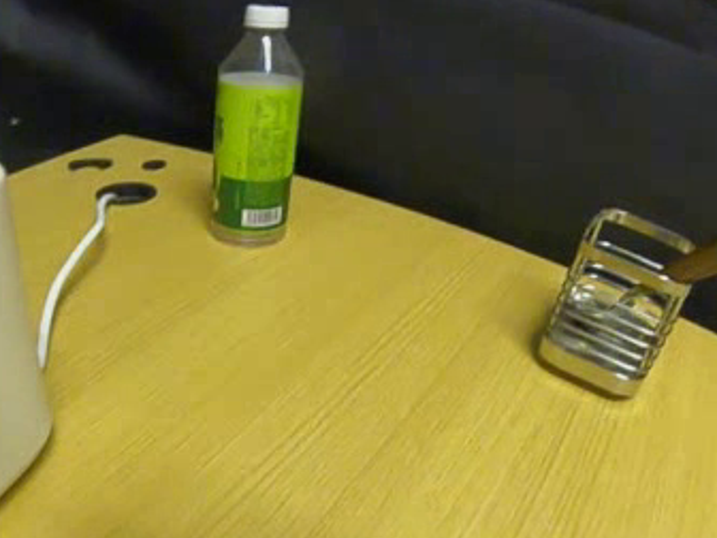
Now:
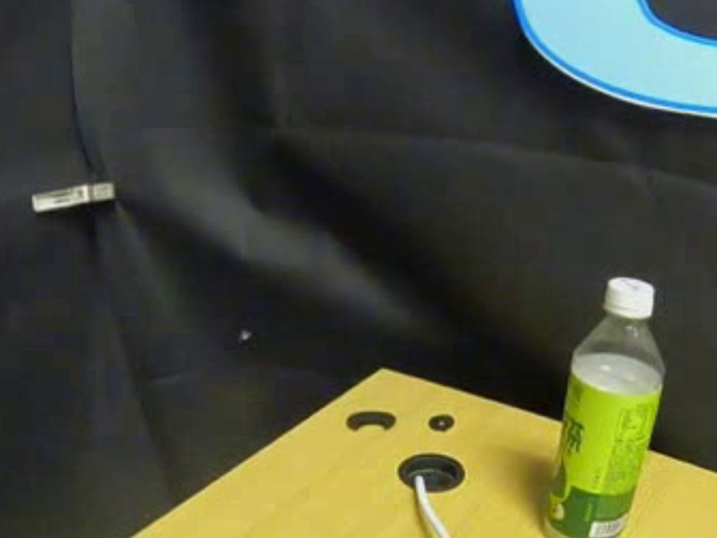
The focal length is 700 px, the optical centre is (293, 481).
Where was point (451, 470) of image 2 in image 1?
[143, 193]
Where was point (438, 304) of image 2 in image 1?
[173, 81]
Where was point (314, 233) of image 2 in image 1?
[77, 29]
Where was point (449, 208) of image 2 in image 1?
out of view
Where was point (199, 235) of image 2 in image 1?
out of view
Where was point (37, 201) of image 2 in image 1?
out of view
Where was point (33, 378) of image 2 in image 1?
out of view
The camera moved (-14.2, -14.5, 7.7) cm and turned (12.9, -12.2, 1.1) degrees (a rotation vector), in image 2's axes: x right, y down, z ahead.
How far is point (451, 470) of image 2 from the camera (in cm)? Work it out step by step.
In image 1: (143, 193)
Lens distortion: too large to triangulate
Depth ~ 58.5 cm
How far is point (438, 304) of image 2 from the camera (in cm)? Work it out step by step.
In image 1: (173, 81)
Lens distortion: too large to triangulate
Depth ~ 70.9 cm
